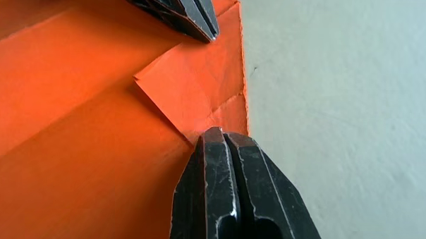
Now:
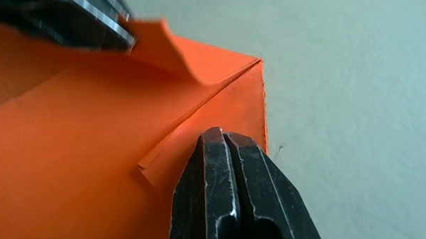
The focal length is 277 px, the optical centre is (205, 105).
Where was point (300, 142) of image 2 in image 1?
[272, 63]
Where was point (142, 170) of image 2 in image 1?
[138, 82]
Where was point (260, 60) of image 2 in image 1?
[237, 1]
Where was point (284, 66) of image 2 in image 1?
[258, 7]
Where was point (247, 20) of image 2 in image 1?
out of view
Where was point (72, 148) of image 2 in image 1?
[71, 66]
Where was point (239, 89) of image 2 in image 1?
[219, 22]
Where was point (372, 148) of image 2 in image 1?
[332, 68]
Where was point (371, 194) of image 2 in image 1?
[331, 101]
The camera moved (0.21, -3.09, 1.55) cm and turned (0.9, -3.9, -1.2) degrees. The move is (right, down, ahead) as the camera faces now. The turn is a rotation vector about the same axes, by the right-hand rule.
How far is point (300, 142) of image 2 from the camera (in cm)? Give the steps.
In image 1: (272, 63)
Lens distortion: small
With the camera's turn undone = (272, 63) rotated by (-0.9, 3.9, 1.2) degrees = (293, 68)
Parallax in y = 68 - 142 = -74 px
Pixels from centre = 68 - 105 = -37 px
Depth = (focal length · move down - pixels from centre · move ahead) / parallax = (277 · (-3.09) - (-37) · 1.55) / (-74) = (-855.93 - (-57.35)) / (-74) = -798.58 / (-74) = 10.8 cm
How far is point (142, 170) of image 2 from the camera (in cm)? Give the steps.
In image 1: (138, 82)
Lens distortion: small
With the camera's turn undone = (138, 82) rotated by (-0.9, 3.9, 1.2) degrees = (158, 85)
Parallax in y = 85 - 170 = -85 px
Pixels from centre = 85 - 105 = -20 px
Depth = (focal length · move down - pixels from centre · move ahead) / parallax = (277 · (-3.09) - (-20) · 1.55) / (-85) = (-855.93 - (-31)) / (-85) = -824.93 / (-85) = 9.7 cm
